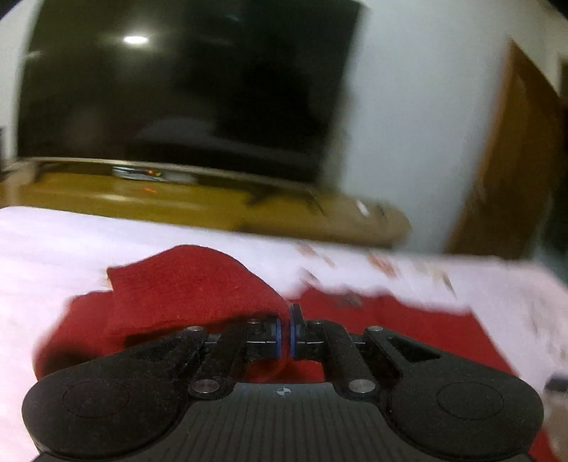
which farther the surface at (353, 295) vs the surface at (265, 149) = The surface at (265, 149)
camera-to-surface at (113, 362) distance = 61 mm
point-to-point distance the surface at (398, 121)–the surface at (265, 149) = 709 mm
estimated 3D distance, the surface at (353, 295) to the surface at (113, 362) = 314 mm
